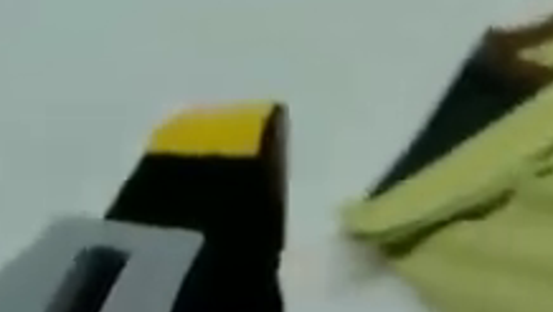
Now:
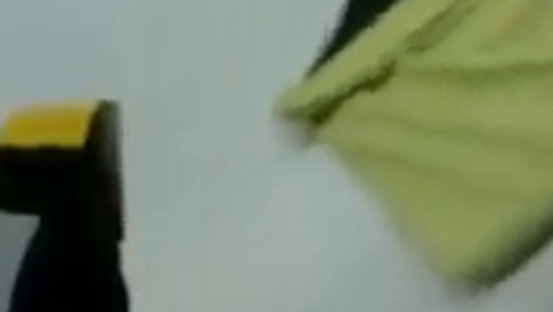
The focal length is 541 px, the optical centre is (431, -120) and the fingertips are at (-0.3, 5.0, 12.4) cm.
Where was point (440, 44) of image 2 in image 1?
out of view
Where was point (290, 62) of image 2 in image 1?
[360, 157]
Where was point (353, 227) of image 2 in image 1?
out of view
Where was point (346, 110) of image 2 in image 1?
[438, 241]
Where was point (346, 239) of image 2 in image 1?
out of view
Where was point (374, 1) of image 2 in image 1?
[488, 100]
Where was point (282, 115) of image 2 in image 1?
[347, 234]
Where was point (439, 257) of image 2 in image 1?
out of view
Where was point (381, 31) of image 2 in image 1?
[497, 142]
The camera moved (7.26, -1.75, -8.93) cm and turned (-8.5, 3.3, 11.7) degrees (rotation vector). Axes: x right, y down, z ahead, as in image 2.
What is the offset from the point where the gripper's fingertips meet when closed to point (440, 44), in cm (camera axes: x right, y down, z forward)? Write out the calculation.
In image 1: out of view, so can't triangulate
Depth ≈ 33.6 cm
Right of the camera ≈ 0.5 cm
Down from the camera ≈ 10.5 cm
From the fingertips = (right, down, depth) − fingertips = (0.5, 10.5, 33.6) − (-0.3, 5.0, 12.4) = (0.8, 5.5, 21.2) cm
Between the fingers? no
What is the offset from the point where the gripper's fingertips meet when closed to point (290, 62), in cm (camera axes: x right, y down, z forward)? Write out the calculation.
In image 1: (360, 157)
Lens distortion: too large to triangulate
Depth ≈ 34.7 cm
Right of the camera ≈ -9.7 cm
Down from the camera ≈ 12.5 cm
From the fingertips = (right, down, depth) − fingertips = (-9.7, 12.5, 34.7) − (-0.3, 5.0, 12.4) = (-9.4, 7.5, 22.3) cm
Between the fingers? no
